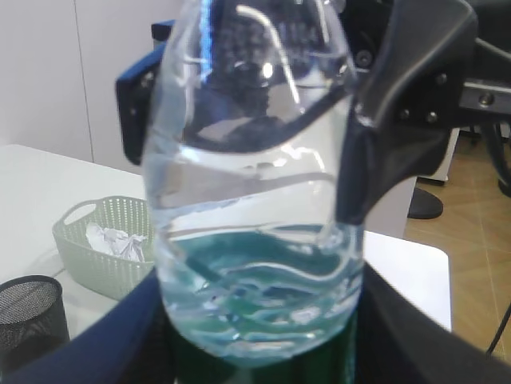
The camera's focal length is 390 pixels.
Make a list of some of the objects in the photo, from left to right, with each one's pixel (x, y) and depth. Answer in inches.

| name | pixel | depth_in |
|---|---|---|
| black mesh pen holder | [33, 324] | 16.6 |
| light green plastic basket | [112, 278] | 22.1 |
| white crumpled tissue | [118, 243] | 23.8 |

